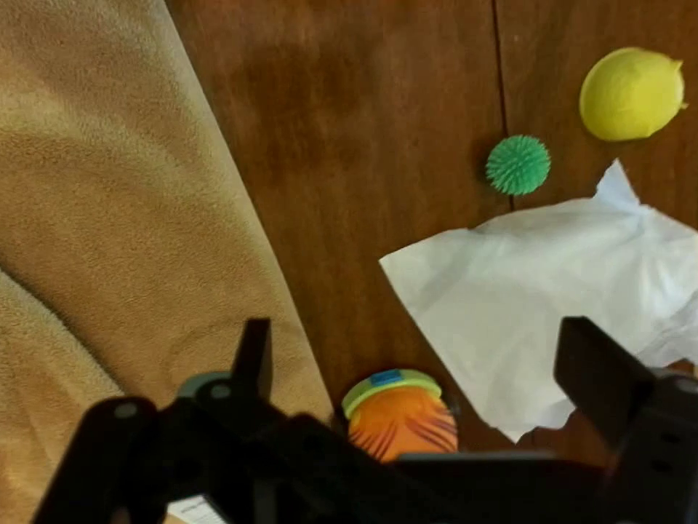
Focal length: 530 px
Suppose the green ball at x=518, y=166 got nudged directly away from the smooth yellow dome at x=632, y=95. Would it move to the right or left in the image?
Left.
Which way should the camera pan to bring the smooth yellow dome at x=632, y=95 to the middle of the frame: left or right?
Right.
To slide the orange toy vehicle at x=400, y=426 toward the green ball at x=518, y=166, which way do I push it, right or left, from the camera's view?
Right.
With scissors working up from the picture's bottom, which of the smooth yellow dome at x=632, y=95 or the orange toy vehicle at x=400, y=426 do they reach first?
The orange toy vehicle.
